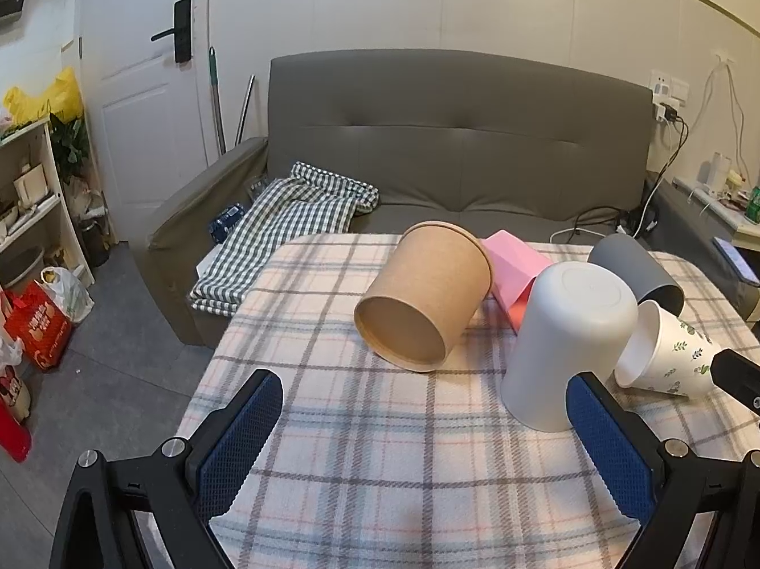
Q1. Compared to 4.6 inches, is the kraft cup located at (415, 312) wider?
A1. No

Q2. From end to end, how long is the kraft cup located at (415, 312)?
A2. 4.6 inches

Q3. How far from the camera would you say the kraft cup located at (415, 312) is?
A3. 8.5 inches

